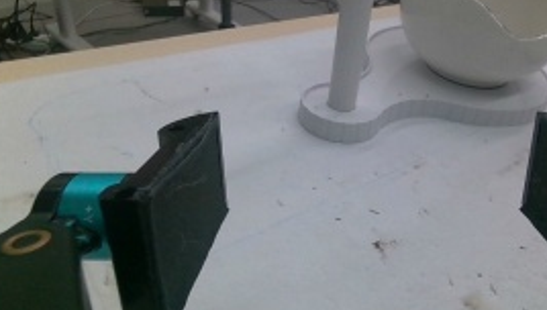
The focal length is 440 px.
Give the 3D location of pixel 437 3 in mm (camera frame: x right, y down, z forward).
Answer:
(118, -110, 303)

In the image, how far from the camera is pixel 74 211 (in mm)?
82

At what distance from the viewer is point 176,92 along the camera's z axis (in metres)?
0.337

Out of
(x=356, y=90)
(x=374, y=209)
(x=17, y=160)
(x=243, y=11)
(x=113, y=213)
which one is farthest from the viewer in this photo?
(x=243, y=11)

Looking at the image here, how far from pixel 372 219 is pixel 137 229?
18.5cm

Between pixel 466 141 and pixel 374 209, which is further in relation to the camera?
pixel 466 141

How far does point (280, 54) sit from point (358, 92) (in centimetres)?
10.3

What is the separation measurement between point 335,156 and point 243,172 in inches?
2.37

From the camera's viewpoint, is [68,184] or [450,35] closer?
[68,184]

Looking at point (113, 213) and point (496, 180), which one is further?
point (496, 180)

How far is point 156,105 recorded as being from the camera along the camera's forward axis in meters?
0.322

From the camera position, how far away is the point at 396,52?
0.393 m

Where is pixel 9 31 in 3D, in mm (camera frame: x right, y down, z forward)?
(-996, -474, 1822)

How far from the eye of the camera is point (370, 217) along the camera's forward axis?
24.2 centimetres

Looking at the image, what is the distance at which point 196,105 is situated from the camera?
1.066 feet

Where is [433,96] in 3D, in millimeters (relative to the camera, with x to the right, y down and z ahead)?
(123, -45, 327)

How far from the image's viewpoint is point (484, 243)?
0.747 ft

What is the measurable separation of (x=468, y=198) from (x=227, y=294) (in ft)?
0.497

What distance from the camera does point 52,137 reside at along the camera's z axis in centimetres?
28.7

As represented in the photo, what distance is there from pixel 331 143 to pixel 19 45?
1817 mm

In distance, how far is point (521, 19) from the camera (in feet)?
1.167

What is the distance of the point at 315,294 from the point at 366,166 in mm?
102

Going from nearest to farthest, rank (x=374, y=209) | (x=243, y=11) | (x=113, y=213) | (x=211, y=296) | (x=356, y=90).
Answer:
1. (x=113, y=213)
2. (x=211, y=296)
3. (x=374, y=209)
4. (x=356, y=90)
5. (x=243, y=11)
